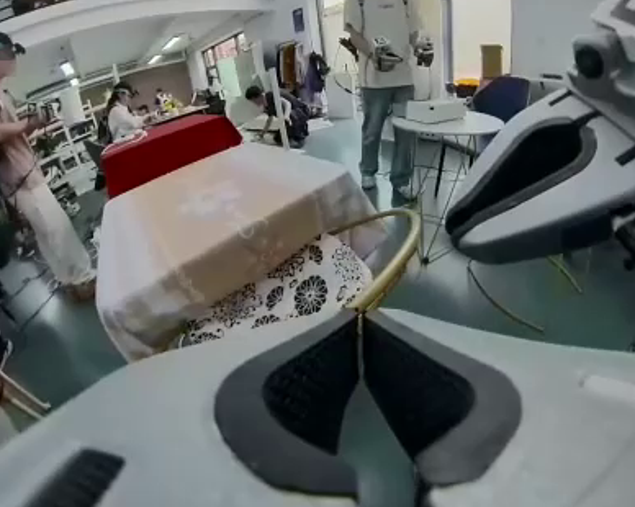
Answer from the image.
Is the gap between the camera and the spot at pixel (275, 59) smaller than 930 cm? yep
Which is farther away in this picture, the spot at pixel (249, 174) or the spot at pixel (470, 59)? spot at pixel (470, 59)
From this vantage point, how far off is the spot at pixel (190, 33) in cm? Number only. 367
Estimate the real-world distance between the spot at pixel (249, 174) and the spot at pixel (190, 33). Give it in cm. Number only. 572
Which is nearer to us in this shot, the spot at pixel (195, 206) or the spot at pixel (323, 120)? spot at pixel (195, 206)
